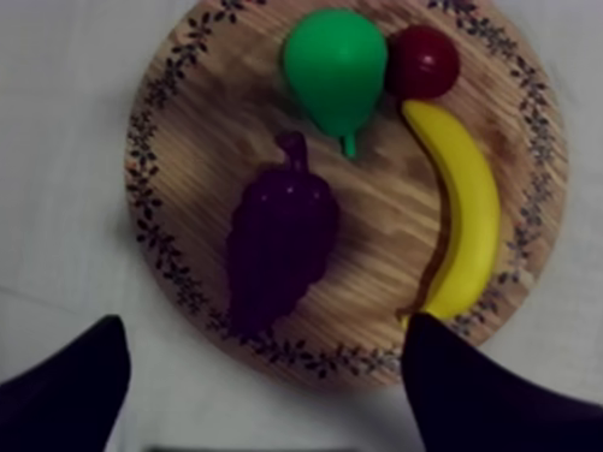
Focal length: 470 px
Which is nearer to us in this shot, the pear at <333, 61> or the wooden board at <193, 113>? pear
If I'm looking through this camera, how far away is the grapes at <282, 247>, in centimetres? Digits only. 26.9
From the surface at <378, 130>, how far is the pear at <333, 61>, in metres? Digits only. 0.067
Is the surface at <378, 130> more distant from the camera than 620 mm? No
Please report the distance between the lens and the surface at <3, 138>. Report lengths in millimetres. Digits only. 326
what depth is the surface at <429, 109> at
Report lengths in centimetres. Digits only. 27.6
